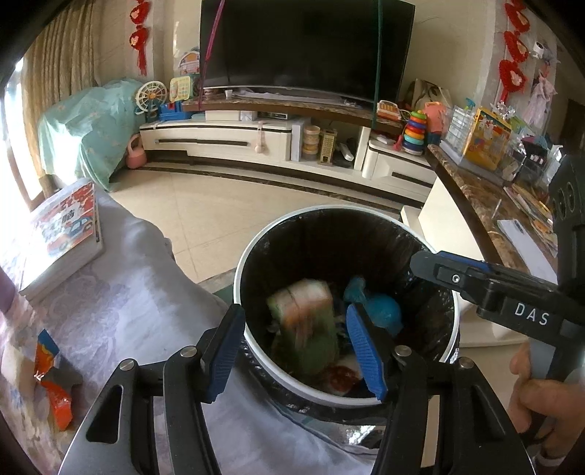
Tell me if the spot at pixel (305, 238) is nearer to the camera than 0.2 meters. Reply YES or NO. NO
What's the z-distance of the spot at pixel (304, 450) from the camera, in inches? approximately 4.7 inches
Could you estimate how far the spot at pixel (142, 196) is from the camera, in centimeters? approximately 106.3 centimeters
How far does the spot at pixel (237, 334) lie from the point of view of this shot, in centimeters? approximately 9.7 centimeters
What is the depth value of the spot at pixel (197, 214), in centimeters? approximately 99.0 centimeters
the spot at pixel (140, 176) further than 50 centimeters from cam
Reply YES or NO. YES
